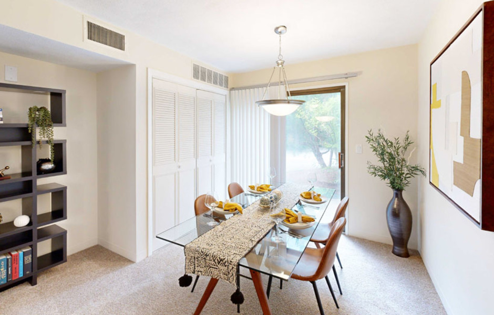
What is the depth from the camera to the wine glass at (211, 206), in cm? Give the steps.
Edges: (211, 193), (212, 226)
Physical size across the view ≈ 28.8 cm
Size in the image = sqrt((212 - 211)^2 + (226 - 193)^2) = 33 px
Focal length ≈ 230 px
Distance = focal length * physical size / size in the image = 230 * 28.8 / 33 = 200.7 cm
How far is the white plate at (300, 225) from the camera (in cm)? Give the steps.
Edges: (281, 224), (314, 224)
Physical size across the view ≈ 25.4 cm
Size in the image = 314 - 281 = 33 px
Distance = focal length * physical size / size in the image = 230 * 25.4 / 33 = 177.0 cm
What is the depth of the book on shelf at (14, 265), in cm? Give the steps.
Edges: (13, 251), (16, 279)
Physical size across the view ≈ 26.2 cm
Size in the image = sqrt((16 - 13)^2 + (279 - 251)^2) = 28 px
Distance = focal length * physical size / size in the image = 230 * 26.2 / 28 = 215.2 cm
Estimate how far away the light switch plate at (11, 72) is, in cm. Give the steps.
Edges: (10, 66), (10, 81)
Physical size across the view ≈ 15.6 cm
Size in the image = 81 - 66 = 15 px
Distance = focal length * physical size / size in the image = 230 * 15.6 / 15 = 239.2 cm
